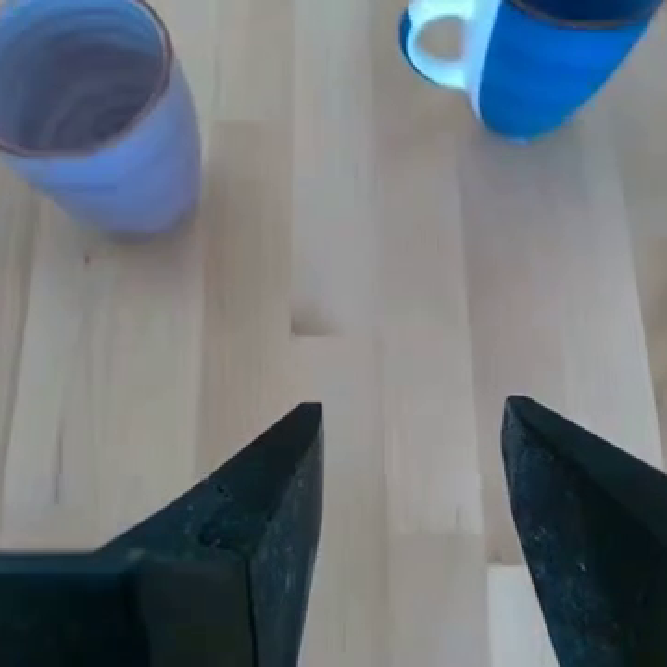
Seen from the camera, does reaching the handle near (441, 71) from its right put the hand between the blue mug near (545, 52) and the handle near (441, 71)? yes
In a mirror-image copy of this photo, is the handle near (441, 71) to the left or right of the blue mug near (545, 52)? right
